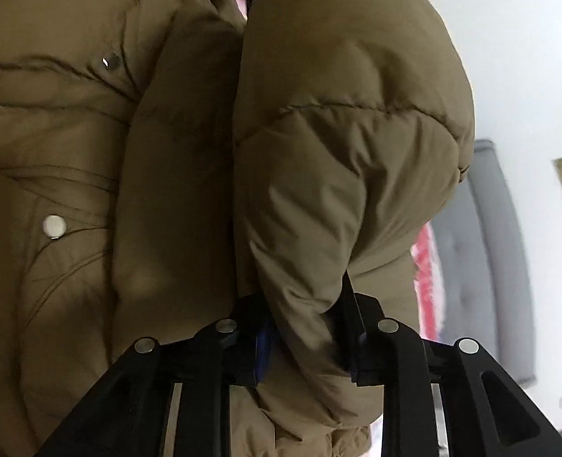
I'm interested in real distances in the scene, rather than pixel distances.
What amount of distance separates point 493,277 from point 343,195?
157.8 cm

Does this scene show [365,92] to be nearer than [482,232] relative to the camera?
Yes

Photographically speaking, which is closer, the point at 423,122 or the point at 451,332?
the point at 423,122

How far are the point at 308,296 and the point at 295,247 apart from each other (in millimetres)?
17

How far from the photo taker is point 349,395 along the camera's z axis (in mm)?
95

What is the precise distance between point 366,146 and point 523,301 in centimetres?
167.1

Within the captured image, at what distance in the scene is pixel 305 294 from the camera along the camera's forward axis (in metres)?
0.08

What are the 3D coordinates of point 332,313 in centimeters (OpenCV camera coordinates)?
(1.7, 2.9, 8.9)

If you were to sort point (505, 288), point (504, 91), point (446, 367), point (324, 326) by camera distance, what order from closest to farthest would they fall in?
1. point (446, 367)
2. point (324, 326)
3. point (504, 91)
4. point (505, 288)

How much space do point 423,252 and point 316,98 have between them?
42.10 inches

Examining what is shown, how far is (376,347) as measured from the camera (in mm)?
71

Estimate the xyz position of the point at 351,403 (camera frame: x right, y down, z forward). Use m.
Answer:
(0.028, 0.076, 0.097)

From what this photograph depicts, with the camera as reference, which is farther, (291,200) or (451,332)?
(451,332)

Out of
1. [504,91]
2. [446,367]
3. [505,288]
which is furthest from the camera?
[505,288]

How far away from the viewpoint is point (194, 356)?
6.8 centimetres

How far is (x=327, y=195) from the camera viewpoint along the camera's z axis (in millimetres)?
74

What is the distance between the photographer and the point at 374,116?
65 mm

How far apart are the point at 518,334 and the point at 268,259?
168.8 centimetres

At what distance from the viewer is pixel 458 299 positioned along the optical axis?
1189mm

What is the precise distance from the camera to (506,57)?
2.295 ft

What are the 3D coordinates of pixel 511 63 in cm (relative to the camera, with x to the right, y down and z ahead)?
(102.0, -73.7, 71.6)

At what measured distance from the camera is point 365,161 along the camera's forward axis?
0.07 m
